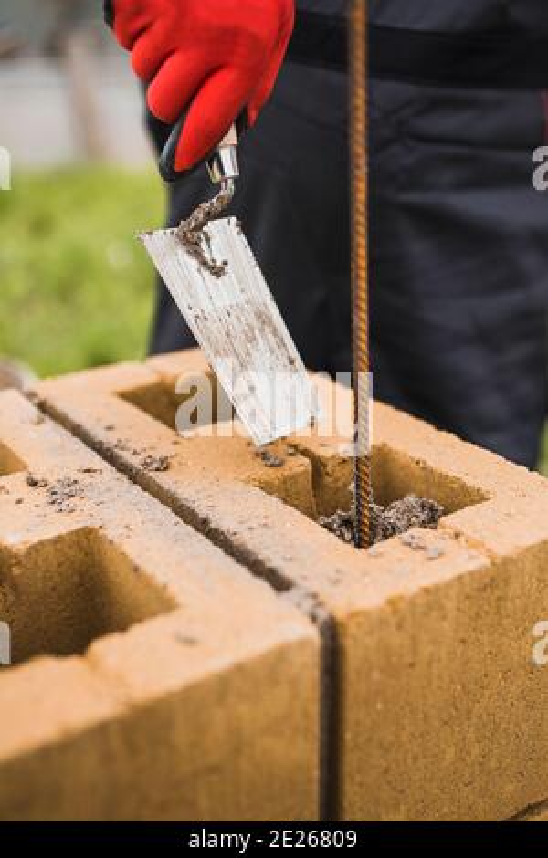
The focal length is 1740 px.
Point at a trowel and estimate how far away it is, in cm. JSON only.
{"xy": [234, 309], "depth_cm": 104.6}
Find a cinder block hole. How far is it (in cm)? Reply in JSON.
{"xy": [388, 482], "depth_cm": 106.6}
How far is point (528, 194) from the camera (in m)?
1.426
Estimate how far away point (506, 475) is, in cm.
101.4
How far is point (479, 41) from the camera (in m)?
1.317
